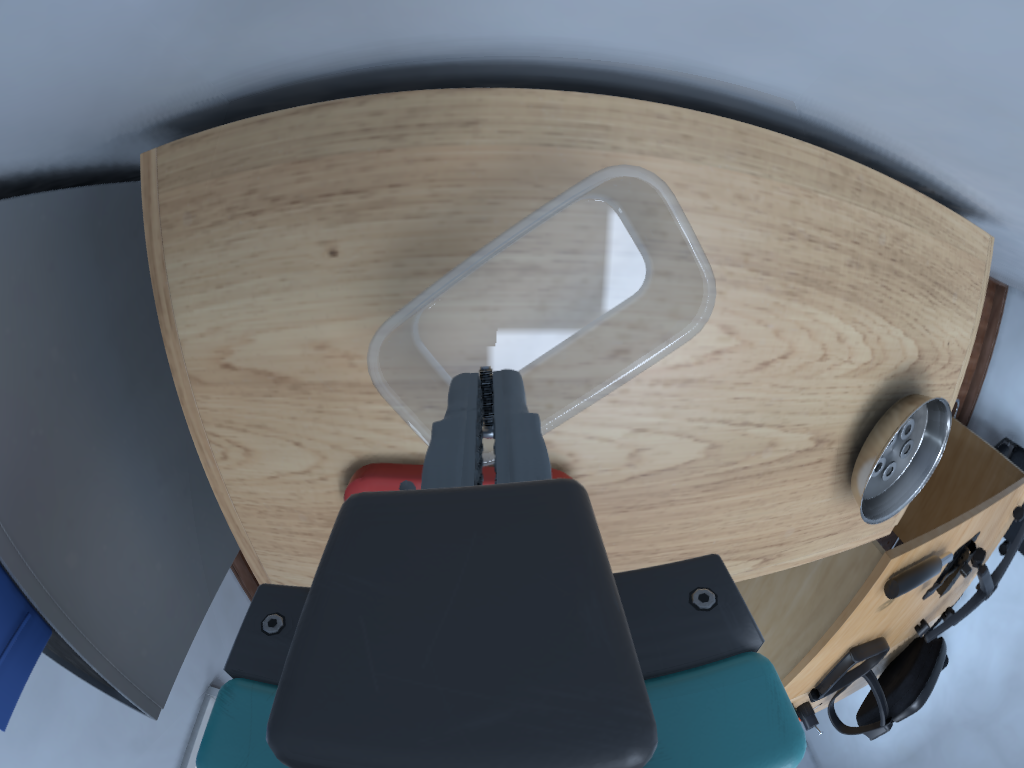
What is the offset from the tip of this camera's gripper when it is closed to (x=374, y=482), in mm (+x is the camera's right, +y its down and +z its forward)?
(-82, 63, 94)

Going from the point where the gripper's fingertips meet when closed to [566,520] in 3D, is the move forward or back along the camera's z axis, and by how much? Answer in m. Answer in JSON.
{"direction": "back", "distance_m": 0.125}

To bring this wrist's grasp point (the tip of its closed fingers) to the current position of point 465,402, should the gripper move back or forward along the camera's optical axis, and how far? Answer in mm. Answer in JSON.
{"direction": "back", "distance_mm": 28}

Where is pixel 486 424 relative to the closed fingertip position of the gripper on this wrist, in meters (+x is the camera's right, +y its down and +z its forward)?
(0.000, 0.014, -0.004)

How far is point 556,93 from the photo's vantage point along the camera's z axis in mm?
187

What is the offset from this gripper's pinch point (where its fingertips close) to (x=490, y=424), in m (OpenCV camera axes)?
(0.001, 0.014, -0.004)

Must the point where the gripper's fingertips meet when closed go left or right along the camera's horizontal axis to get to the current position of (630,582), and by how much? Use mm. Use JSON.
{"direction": "right", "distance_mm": 28}

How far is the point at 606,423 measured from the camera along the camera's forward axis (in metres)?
0.28

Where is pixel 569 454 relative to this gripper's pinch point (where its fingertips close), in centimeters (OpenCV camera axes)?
(4.9, 4.6, 11.5)

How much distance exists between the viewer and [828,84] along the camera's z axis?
0.416 ft

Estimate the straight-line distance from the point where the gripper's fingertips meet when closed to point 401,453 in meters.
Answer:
0.13

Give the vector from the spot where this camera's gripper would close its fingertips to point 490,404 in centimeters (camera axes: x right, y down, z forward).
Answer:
(0.1, 0.6, -0.4)

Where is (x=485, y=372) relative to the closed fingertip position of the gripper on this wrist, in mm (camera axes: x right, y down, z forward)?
(-1, -7, -4)

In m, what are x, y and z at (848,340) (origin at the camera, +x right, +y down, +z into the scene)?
(0.272, -0.035, 0.259)

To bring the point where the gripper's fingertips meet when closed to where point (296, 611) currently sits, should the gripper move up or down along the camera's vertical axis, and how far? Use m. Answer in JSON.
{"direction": "down", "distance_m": 0.034}

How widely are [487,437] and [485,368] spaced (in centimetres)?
2.7

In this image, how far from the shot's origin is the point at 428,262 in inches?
8.82

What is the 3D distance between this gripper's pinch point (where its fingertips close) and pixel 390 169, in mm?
136
